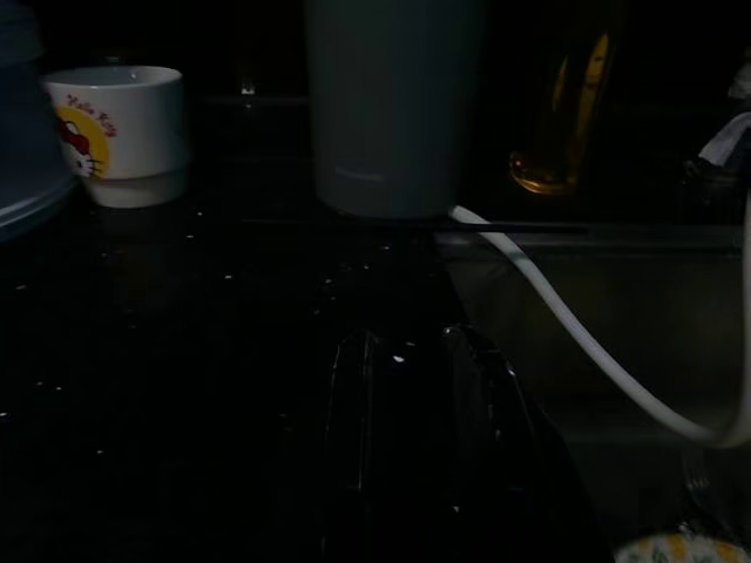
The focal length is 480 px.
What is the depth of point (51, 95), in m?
0.287
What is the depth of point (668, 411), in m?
0.292
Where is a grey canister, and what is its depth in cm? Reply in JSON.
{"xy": [392, 63], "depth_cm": 27.1}
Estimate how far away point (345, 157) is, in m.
0.312
